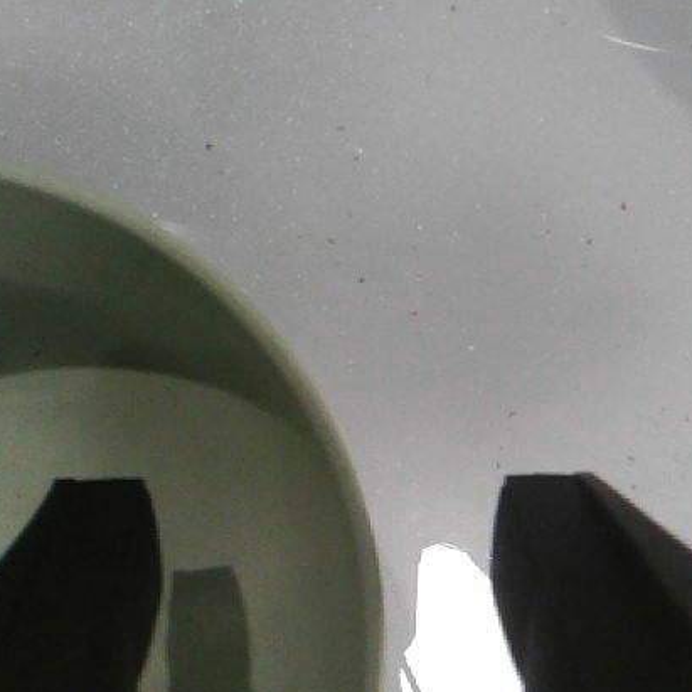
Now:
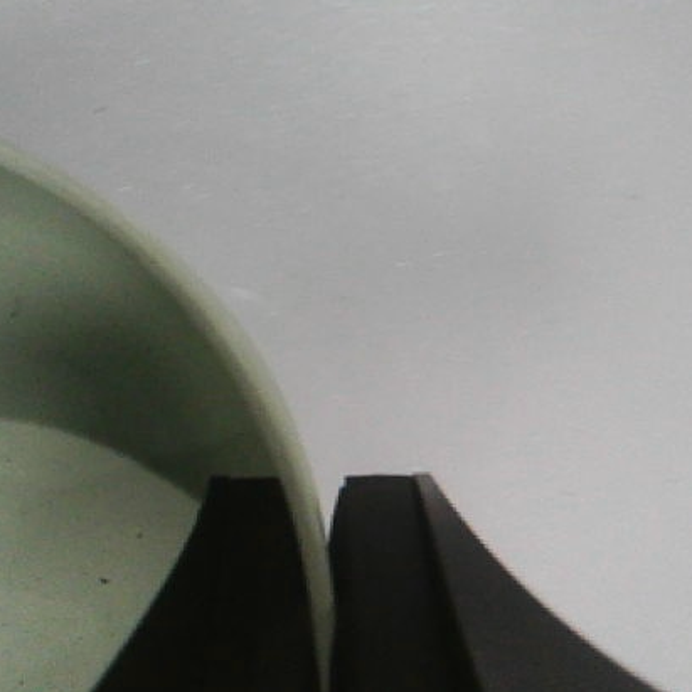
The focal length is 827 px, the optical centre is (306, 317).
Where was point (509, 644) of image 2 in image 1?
on the gripper
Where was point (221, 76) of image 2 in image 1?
out of view
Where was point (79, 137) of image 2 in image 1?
out of view
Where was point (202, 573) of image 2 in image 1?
on the gripper
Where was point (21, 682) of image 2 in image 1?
out of view
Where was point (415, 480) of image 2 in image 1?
on the gripper
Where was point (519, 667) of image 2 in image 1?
on the gripper
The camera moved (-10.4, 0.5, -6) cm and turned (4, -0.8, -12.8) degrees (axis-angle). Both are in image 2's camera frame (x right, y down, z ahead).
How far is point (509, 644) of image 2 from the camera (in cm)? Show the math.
Same point in image 1: it moves with the camera, so can't triangulate
Depth by eye ~ 7.9 cm
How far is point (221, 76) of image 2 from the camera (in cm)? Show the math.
Same point in image 1: out of view, so can't triangulate
Depth by eye ~ 23.9 cm
